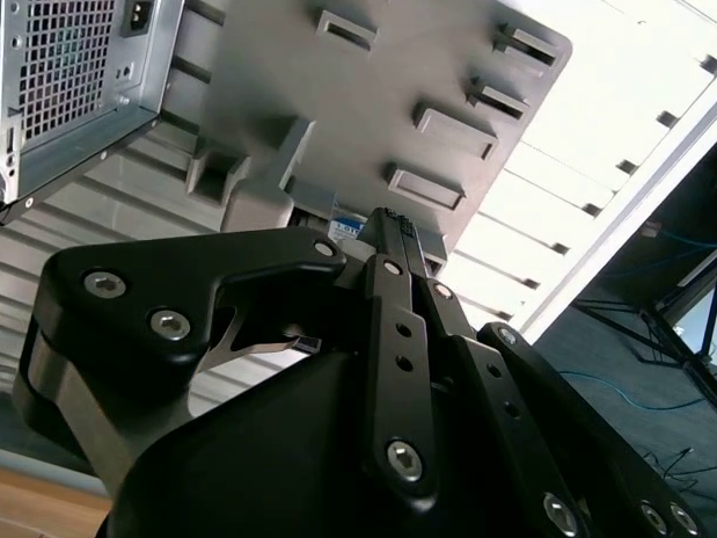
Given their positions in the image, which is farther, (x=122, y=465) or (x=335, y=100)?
(x=335, y=100)

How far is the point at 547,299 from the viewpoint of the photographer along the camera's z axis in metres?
0.41

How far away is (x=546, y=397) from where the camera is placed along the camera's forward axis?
0.10 m

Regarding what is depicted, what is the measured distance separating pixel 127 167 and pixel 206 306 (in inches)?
12.77

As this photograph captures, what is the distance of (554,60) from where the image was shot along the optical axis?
0.28 meters

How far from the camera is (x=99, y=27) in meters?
0.23

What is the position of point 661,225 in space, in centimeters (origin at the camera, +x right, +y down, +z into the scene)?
(81.5, -11.7, 122.5)

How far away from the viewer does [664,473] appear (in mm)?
1850

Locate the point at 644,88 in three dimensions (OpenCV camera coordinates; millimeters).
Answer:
(197, -124, 313)

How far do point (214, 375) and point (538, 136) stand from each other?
14.74 inches

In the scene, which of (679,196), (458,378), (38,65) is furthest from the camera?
(679,196)

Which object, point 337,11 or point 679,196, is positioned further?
point 679,196

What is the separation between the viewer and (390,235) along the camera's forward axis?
0.15 m

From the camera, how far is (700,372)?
1.07m

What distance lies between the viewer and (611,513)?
82 millimetres

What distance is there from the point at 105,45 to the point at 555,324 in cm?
144.0

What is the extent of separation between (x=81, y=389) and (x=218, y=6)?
0.29 m

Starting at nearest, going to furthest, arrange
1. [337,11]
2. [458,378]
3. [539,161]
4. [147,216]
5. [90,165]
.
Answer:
[458,378]
[90,165]
[337,11]
[539,161]
[147,216]

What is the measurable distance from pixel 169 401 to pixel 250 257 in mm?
35

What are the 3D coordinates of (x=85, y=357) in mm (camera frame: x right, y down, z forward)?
(-43, 14, 72)

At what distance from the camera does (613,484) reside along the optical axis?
0.08m

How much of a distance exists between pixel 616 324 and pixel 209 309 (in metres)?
1.51

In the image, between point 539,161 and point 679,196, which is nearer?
point 539,161
